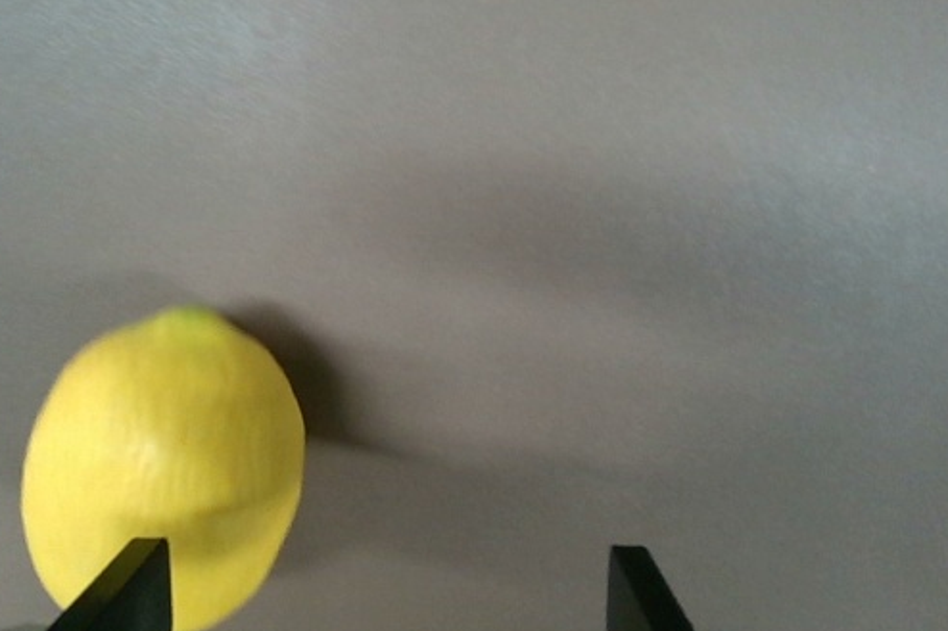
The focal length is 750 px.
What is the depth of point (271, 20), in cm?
19.1
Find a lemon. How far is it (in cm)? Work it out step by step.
Location: (169, 426)
Edges: (33, 432), (297, 499)
Size in the image = √((297 - 33)² + (499 - 432)²) = 272 px
Actual size ≈ 6.4 cm
Distance = focal length × actual size / size in the image = 750 × 6.4 / 272 = 17.6 cm
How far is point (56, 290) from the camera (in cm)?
20.6
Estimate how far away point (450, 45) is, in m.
0.19
